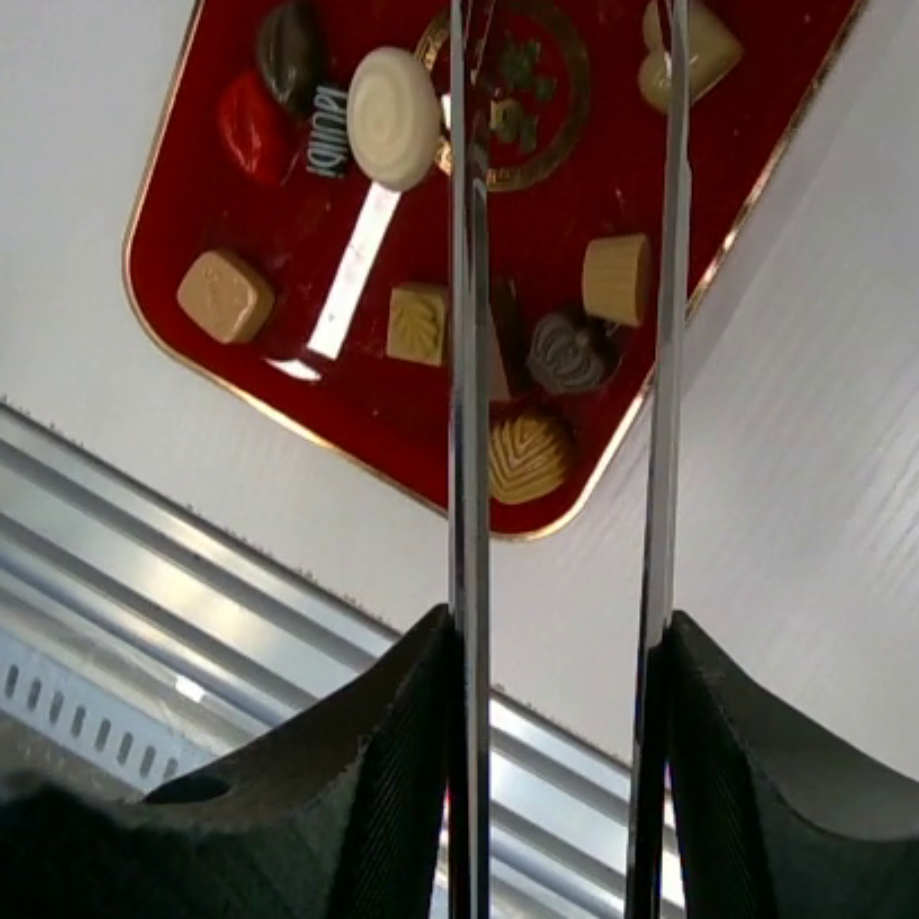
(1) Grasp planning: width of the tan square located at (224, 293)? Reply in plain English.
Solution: My estimate is 0.028 meters.
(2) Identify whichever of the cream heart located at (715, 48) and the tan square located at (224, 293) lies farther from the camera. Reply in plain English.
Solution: The more distant is the tan square.
